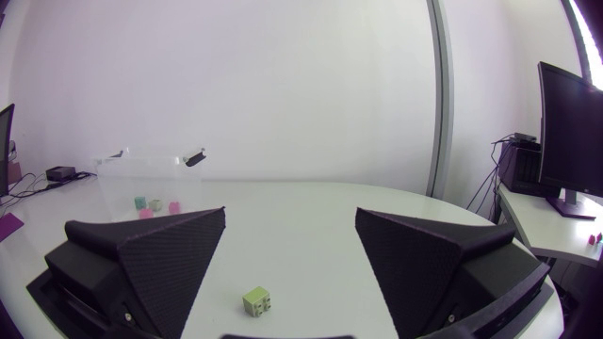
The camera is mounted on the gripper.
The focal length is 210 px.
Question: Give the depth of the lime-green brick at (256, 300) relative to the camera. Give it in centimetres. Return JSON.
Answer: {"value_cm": 22.3}

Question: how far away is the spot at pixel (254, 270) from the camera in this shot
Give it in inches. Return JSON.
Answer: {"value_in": 12.8}

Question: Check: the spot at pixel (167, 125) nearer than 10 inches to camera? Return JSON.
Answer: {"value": false}

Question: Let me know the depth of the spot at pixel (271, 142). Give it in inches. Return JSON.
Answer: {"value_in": 31.3}

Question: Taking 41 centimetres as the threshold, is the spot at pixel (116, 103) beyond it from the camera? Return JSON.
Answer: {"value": true}

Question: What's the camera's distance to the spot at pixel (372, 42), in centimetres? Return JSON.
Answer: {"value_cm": 73.5}

